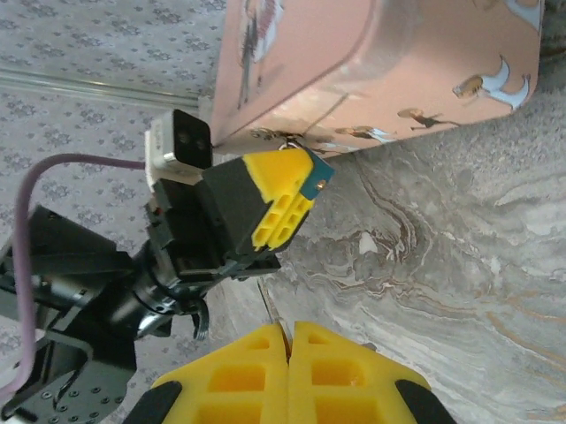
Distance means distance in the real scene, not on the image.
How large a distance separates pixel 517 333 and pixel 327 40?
0.170 m

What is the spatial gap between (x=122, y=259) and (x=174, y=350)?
0.585 meters

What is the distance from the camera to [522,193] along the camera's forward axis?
0.173m

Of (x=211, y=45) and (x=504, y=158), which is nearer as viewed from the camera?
(x=504, y=158)

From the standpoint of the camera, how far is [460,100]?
142 millimetres

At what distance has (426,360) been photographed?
225 millimetres

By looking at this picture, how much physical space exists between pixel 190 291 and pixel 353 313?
5.46 inches

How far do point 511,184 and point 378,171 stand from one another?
0.101 m

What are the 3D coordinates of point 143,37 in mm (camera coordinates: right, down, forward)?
(-268, -334, 653)

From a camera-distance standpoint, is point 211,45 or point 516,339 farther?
point 211,45

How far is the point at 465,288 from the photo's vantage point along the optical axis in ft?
0.658

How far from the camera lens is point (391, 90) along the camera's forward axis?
13.8cm

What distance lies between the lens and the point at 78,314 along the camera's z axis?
0.815 ft

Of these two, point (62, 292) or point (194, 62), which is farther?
point (194, 62)

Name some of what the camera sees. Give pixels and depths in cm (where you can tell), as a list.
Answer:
- padlock (317, 174): 21.0 cm
- key (279, 323)

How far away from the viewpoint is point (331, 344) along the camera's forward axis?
0.078m

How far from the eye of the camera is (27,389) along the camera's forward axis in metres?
0.238

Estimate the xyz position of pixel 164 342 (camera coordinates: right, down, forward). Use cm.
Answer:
(-25.9, 28.3, 74.6)
